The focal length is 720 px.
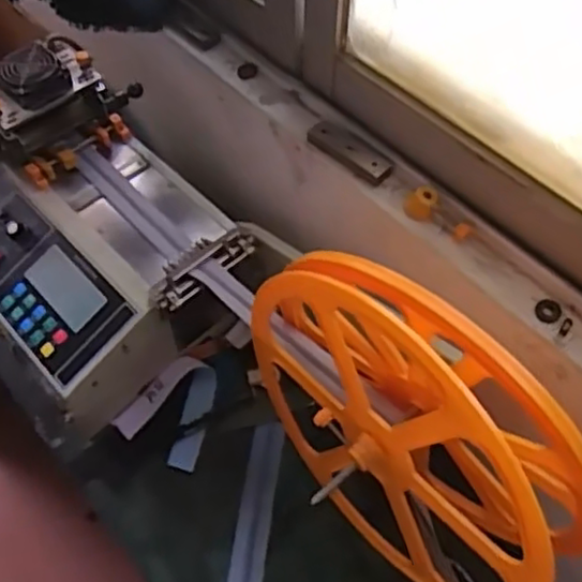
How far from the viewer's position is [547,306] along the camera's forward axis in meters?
0.692

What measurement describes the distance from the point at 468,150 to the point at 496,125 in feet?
0.166

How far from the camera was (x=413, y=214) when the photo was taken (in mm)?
749

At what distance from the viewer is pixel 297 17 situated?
78.7 centimetres

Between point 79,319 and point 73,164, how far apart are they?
0.226m

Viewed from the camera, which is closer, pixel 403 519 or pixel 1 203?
pixel 403 519

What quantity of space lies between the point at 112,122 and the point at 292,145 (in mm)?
288

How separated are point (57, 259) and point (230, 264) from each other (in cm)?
21.8

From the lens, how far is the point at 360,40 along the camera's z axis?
2.402ft

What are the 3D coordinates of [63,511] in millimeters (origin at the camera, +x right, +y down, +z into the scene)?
(-416, 400, 1325)

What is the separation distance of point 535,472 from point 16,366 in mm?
674

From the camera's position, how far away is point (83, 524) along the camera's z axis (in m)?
1.316

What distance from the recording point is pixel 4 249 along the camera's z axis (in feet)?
2.999

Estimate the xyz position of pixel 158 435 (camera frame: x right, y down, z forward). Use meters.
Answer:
(-0.171, 0.182, 0.923)

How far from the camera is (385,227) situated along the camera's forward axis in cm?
78.0

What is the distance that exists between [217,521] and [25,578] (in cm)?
60.2

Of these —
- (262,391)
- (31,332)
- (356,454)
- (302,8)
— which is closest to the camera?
(356,454)

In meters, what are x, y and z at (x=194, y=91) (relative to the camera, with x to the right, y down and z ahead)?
(-0.124, -0.256, 0.901)

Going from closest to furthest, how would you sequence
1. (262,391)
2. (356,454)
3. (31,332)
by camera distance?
(356,454) < (31,332) < (262,391)

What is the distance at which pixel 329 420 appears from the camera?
2.291 feet

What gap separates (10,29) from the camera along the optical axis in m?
1.253

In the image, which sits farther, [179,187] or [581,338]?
[179,187]
